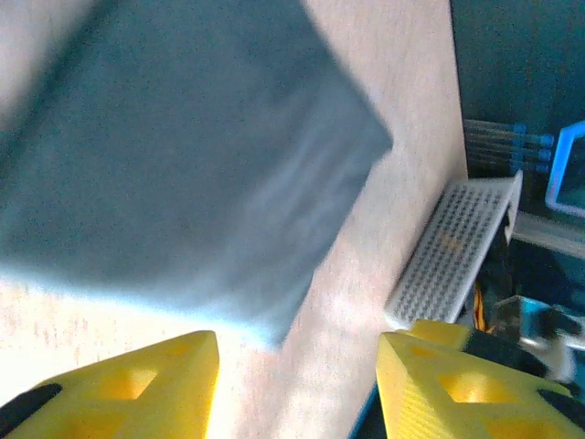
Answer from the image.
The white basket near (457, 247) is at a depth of 55 cm.
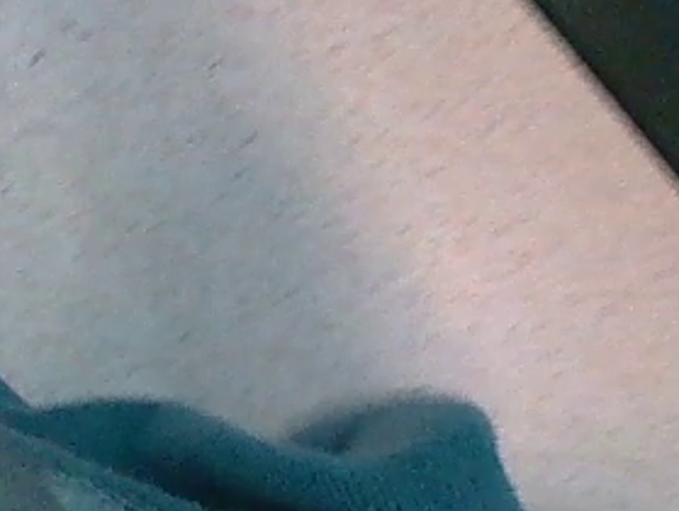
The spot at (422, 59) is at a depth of 51 cm.
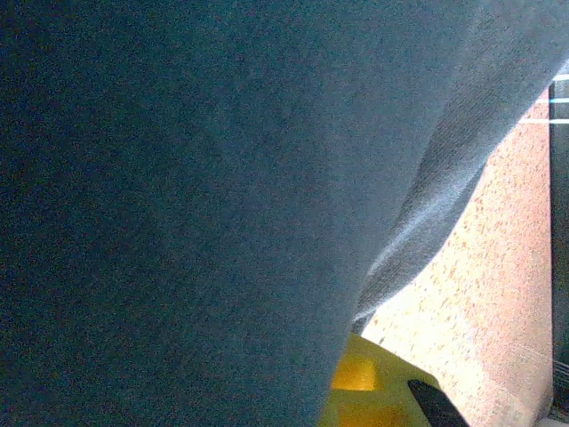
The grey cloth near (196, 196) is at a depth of 5 cm.
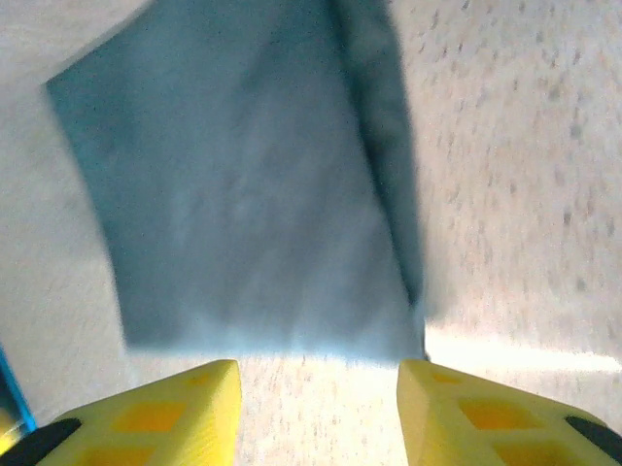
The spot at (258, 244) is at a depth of 22 cm.
